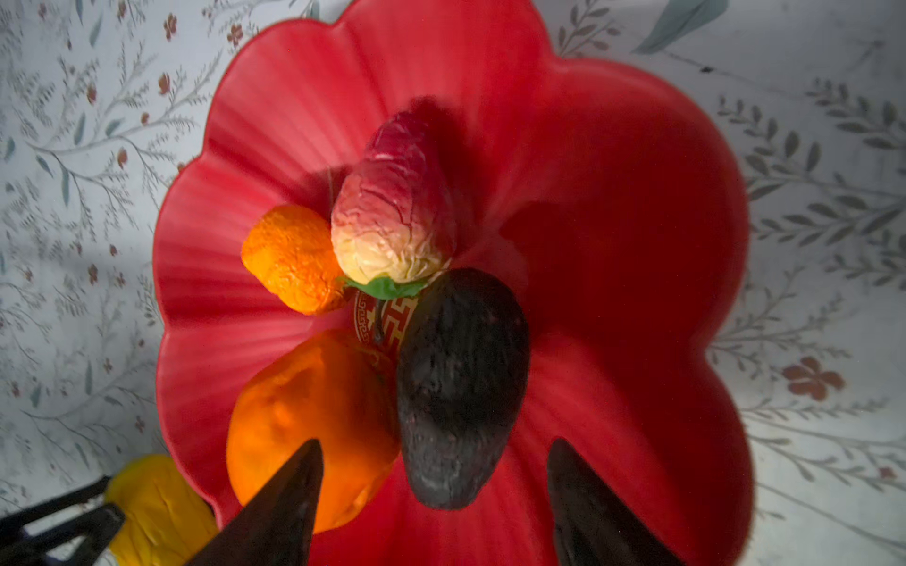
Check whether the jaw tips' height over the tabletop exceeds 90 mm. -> No.
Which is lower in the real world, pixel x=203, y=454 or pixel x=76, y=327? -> pixel x=76, y=327
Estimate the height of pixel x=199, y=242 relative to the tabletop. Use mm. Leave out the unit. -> 39
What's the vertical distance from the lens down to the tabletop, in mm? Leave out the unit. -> 152
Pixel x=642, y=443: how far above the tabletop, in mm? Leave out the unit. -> 34
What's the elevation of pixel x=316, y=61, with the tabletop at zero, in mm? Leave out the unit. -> 43
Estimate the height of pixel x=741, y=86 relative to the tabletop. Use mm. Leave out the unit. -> 0
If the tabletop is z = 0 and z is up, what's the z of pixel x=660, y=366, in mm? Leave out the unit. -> 42
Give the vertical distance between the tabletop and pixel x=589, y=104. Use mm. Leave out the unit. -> 48
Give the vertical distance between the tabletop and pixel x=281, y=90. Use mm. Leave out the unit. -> 40
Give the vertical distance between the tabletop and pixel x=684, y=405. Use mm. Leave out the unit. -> 45
